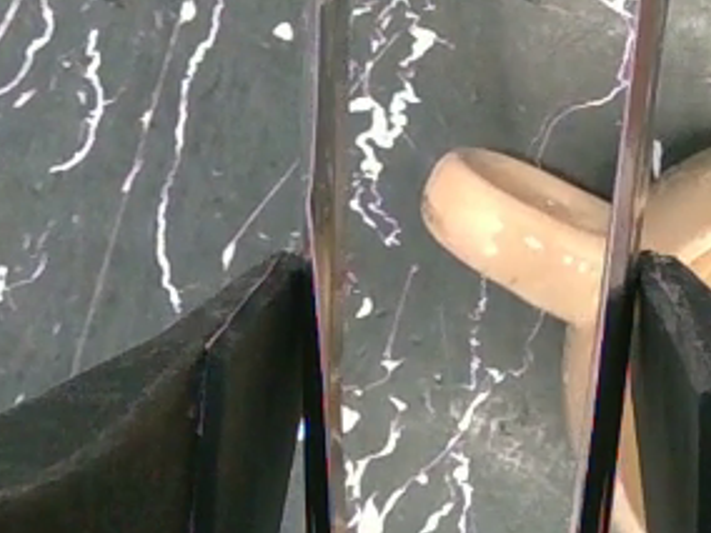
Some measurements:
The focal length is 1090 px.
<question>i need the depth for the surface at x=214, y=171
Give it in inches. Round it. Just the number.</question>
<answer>12</answer>
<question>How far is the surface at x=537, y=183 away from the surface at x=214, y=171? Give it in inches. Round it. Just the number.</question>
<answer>4</answer>
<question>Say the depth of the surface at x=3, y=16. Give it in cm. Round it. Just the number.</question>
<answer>31</answer>
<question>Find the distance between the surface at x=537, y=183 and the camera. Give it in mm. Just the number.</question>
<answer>214</answer>
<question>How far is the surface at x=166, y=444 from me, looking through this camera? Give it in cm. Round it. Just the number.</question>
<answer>9</answer>
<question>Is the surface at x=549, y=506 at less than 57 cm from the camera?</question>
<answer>yes</answer>
